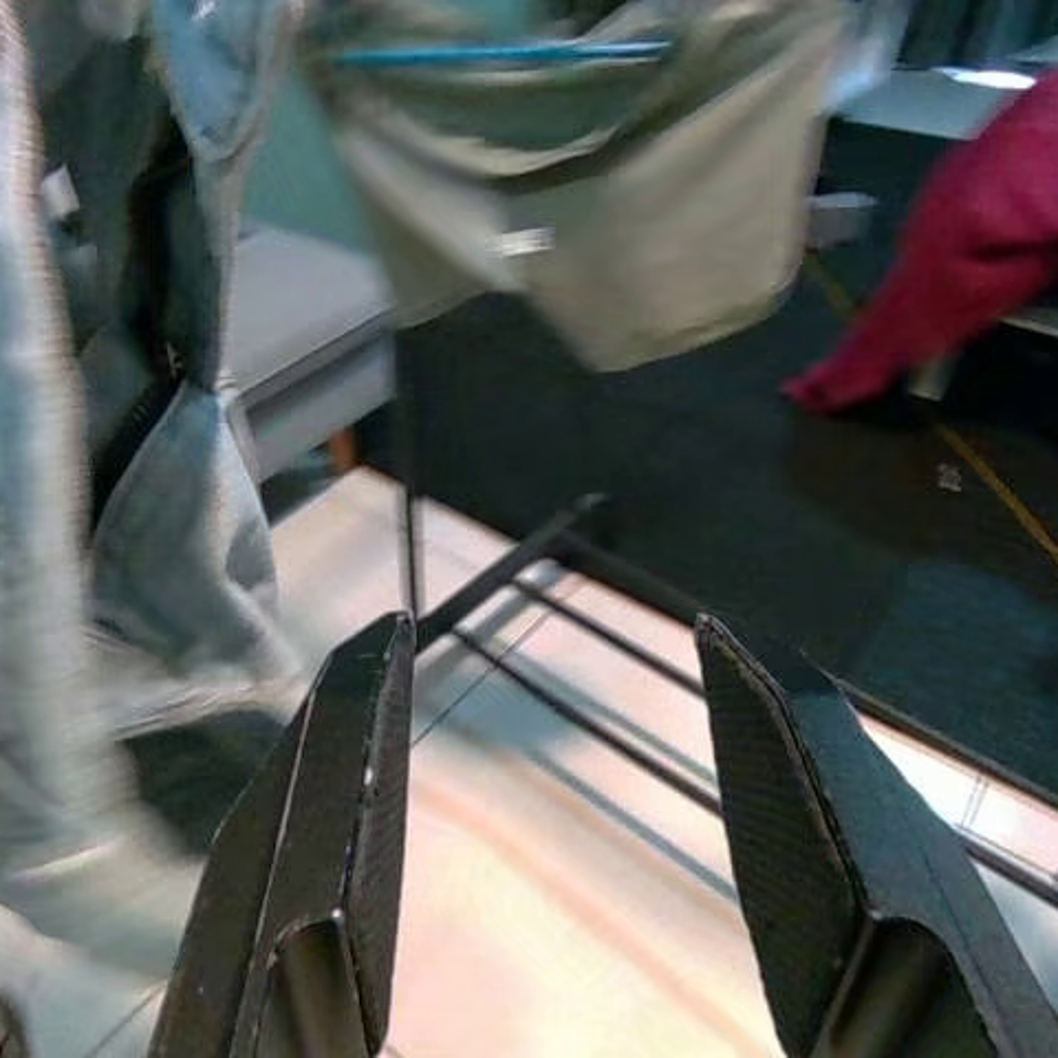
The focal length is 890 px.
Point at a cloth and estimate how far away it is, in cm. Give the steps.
Pixel: (629, 197)
Edge pixels: (358, 185), (810, 185)
Apparent span = 810 − 358 = 452 px
Physical span ≈ 29.5 cm
Distance = focal length × physical span / apparent span = 890 × 29.5 / 452 = 58.1 cm
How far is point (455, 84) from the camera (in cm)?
53.7
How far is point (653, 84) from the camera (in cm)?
53.1
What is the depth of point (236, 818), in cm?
7.7
